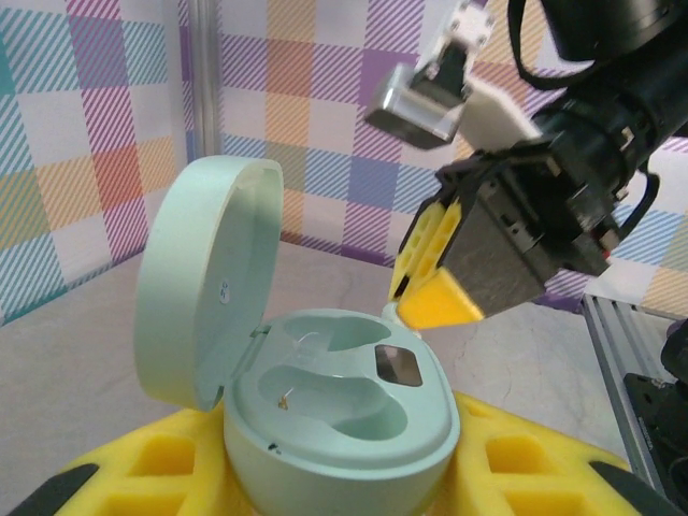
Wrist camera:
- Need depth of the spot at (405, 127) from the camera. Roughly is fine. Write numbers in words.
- Twenty centimetres
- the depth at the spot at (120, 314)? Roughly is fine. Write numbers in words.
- Fifty-five centimetres
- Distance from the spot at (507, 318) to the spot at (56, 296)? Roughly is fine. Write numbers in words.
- Sixty-six centimetres
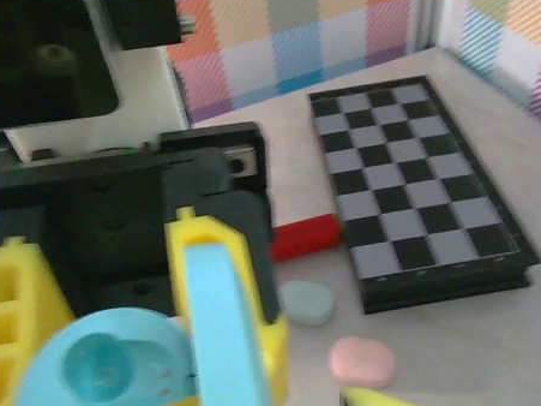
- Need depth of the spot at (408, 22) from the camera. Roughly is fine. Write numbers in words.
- Eighty-six centimetres
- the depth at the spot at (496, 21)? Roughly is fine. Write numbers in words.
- Seventy-one centimetres
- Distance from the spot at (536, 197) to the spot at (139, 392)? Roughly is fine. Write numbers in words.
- Fifty-eight centimetres
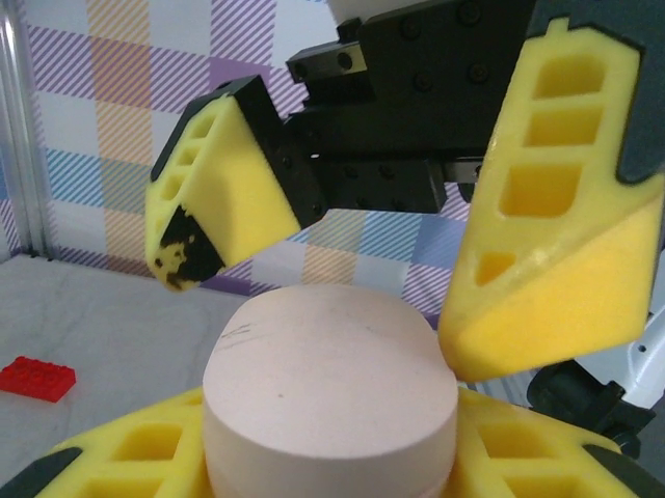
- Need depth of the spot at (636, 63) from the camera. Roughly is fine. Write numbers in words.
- Six centimetres
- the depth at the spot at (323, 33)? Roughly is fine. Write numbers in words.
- Fifty-five centimetres
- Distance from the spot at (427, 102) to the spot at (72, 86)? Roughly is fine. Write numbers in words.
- Sixty-seven centimetres
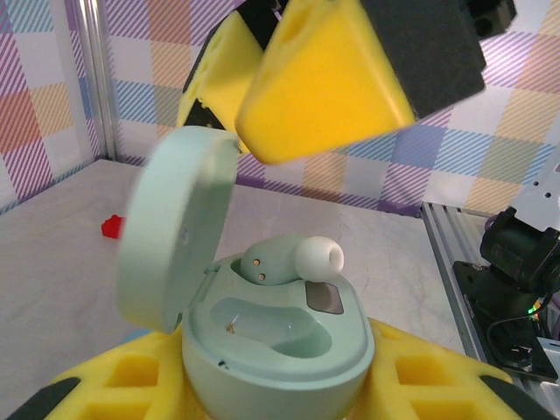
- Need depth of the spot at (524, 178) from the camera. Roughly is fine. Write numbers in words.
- Sixty-eight centimetres
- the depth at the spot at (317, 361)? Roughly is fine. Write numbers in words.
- Seven centimetres
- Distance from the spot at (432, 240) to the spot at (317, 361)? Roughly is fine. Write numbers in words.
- Sixty-three centimetres
